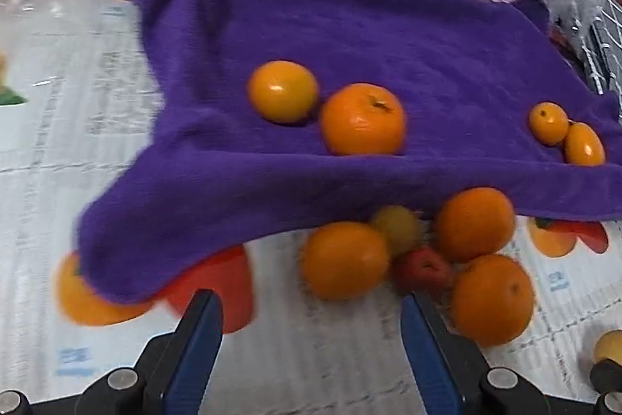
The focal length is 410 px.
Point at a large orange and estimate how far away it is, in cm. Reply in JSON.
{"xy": [364, 121], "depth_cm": 19.0}
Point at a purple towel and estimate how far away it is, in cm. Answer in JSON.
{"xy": [219, 178], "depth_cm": 14.8}
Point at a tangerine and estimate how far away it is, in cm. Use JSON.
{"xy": [491, 308], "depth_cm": 15.5}
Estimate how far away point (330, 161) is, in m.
0.167
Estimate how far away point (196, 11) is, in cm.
21.9
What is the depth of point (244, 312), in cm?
15.7
